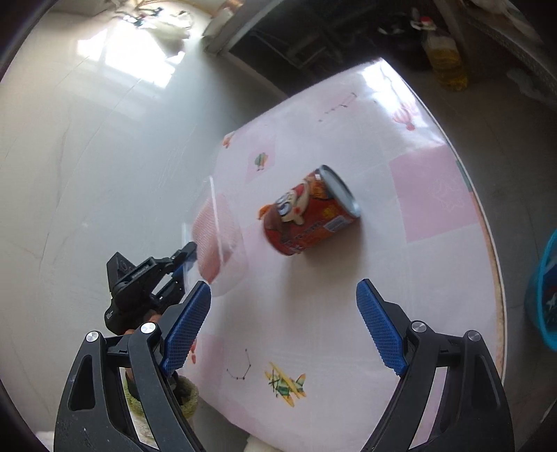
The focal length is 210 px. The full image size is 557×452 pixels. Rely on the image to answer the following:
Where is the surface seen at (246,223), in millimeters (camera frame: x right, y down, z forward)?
(-70, -8, 363)

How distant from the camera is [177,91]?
0.586 m

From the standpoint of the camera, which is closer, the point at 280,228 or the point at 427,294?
the point at 427,294

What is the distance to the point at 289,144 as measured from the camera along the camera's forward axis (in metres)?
0.364

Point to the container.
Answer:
[218,236]

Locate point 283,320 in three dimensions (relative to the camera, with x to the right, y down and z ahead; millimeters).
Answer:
(-4, 109, 236)

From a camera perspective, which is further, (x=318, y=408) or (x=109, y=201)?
(x=109, y=201)

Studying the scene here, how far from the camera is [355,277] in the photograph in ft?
0.652

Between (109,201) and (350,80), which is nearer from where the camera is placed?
(350,80)

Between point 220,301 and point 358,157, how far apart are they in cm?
30.7

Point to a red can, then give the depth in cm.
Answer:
(308, 212), 18.9 cm

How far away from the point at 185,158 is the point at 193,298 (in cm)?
62.2

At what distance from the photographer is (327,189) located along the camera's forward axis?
180mm

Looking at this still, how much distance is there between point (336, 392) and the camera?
0.158 m

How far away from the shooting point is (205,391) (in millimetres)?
278

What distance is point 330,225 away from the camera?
0.618 feet

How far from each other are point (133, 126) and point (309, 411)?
746 mm

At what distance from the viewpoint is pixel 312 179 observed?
0.192 meters

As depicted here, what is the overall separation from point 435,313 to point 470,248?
0.202 ft

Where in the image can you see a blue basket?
(545, 292)
